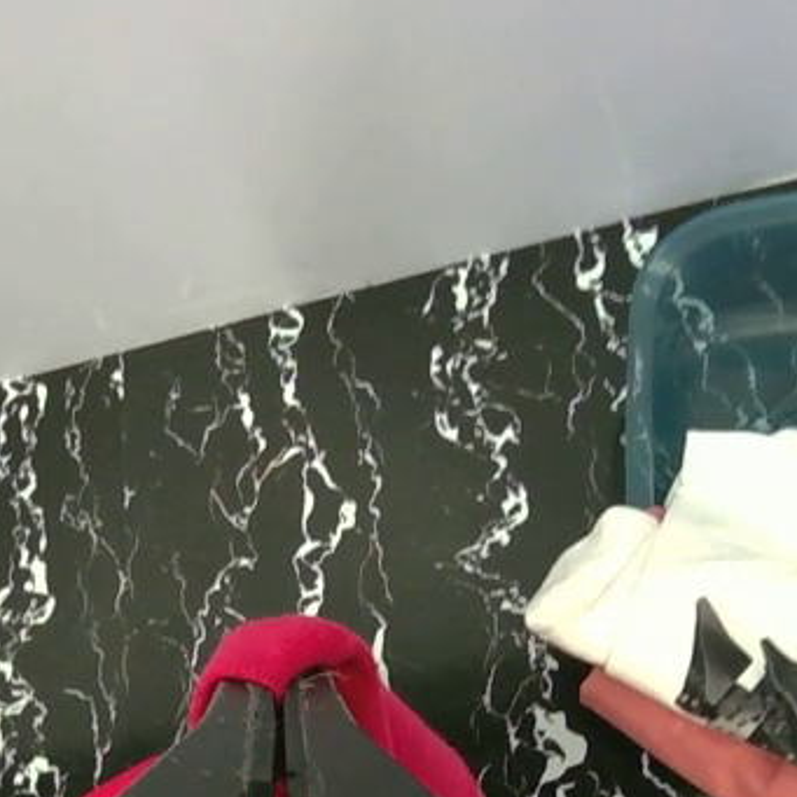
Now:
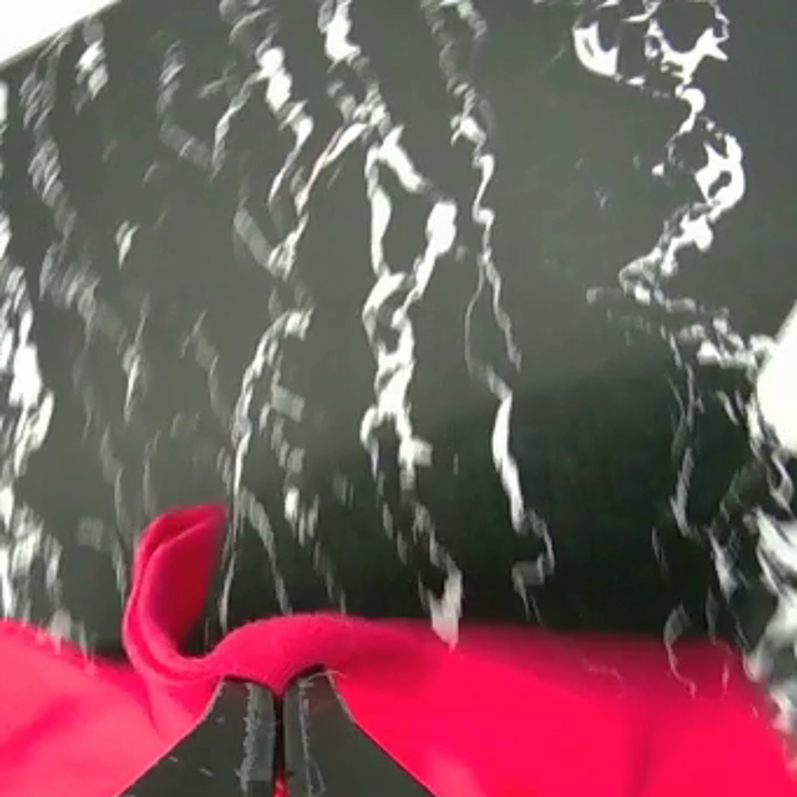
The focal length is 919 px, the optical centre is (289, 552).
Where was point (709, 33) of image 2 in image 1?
[510, 428]
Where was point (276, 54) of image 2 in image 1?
[246, 397]
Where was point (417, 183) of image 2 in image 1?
[333, 486]
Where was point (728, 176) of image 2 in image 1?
[519, 506]
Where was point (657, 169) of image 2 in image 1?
[479, 497]
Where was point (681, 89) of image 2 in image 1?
[494, 455]
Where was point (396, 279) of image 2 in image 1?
[315, 543]
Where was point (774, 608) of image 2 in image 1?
[545, 766]
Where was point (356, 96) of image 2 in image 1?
[296, 430]
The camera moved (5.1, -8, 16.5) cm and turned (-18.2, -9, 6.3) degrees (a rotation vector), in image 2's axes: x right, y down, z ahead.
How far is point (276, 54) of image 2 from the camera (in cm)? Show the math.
Match in image 1: (246, 397)
Lens distortion: small
Corrected for the turn = (246, 397) rotated by (18.2, 9, -6.3) degrees = (359, 65)
Parallax in x = 359 - 276 = 83 px
Pixels from centre = 359 - 289 = 70 px
Depth = (focal length × move right - pixels from centre × move ahead) / parallax = (919 × 5.1 - 70 × 16.5) / 83 = (4686.9 - 1155) / 83 = 3531.9 / 83 = 42.6 cm
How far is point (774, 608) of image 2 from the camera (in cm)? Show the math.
Match in image 1: (545, 766)
Lens distortion: small
Corrected for the turn = (545, 766) rotated by (18.2, 9, -6.3) degrees = (710, 435)
Parallax in y = 435 - 608 = -173 px
Pixels from centre = 435 - 552 = -117 px
Depth = (focal length × move down - pixels from centre × move ahead) / parallax = (919 × (-8) - (-117) × 16.5) / (-173) = (-7352 - (-1930.5)) / (-173) = -5421.5 / (-173) = 31.3 cm
